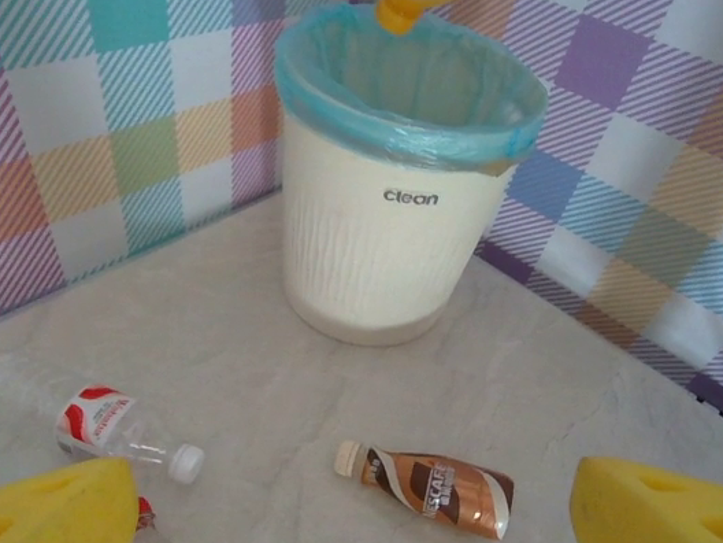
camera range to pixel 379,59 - 62.8cm
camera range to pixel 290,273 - 64.0cm
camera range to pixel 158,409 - 53.9cm
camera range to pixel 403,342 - 66.1cm
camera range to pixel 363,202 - 49.6cm
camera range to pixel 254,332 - 63.4cm
